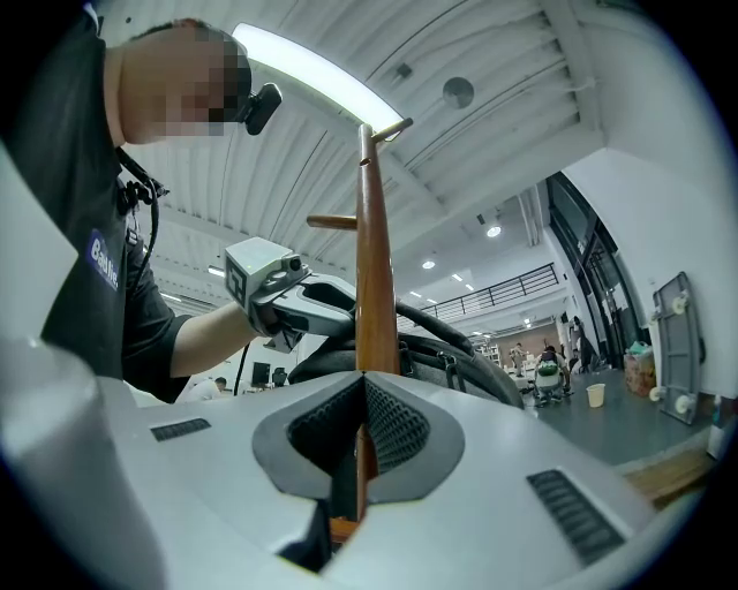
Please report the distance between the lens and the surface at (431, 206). Its depth is about 5.5 feet.
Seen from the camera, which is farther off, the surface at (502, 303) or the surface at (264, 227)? The surface at (502, 303), it's more distant.
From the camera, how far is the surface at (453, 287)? 17.2 feet.
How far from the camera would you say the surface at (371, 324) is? 0.4 feet from the camera.
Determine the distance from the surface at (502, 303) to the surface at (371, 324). Somewhere around 20.2 feet.
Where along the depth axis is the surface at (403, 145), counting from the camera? The surface at (403, 145) sits about 4.0 feet away.
